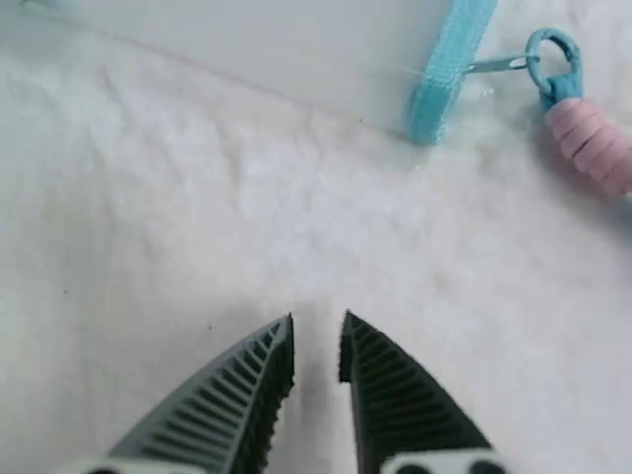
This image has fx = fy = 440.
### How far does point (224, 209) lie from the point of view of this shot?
The camera is 155 millimetres from point (224, 209).

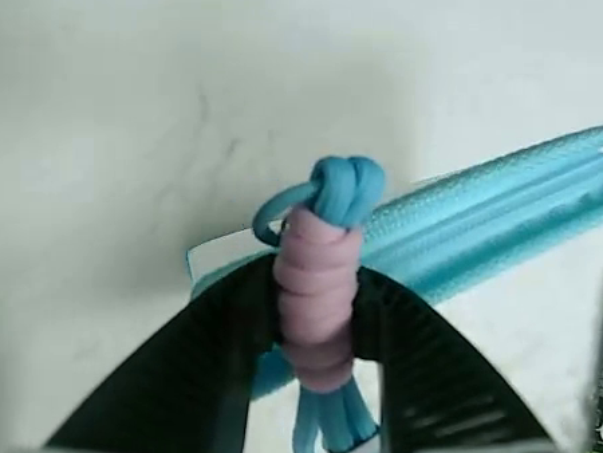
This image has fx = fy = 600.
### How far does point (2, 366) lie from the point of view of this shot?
The camera is 299 millimetres from point (2, 366).

